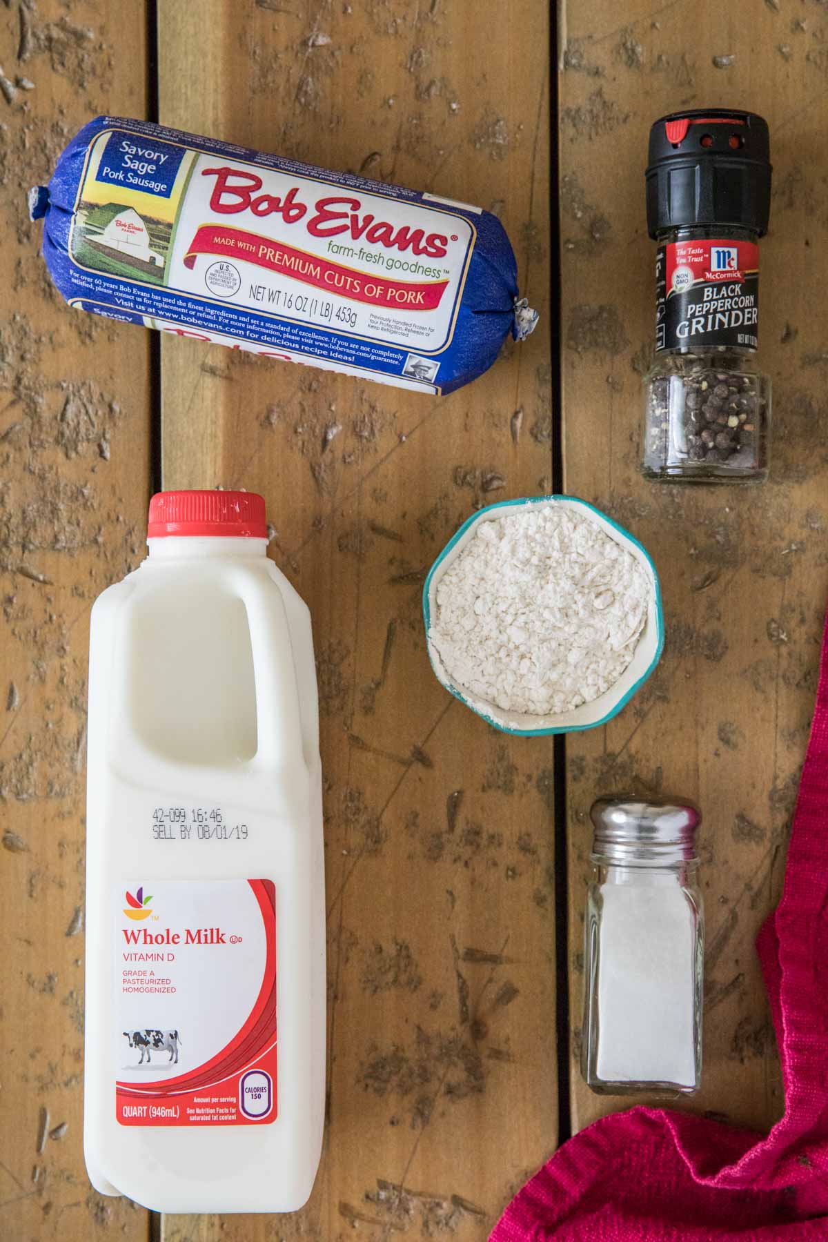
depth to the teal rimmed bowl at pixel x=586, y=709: 51.7 centimeters
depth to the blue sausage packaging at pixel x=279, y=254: 49.3 centimeters
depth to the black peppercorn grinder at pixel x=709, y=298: 50.8 centimeters
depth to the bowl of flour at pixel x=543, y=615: 51.2 centimeters
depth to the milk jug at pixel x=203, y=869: 48.3 centimeters
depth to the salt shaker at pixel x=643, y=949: 51.1 centimeters
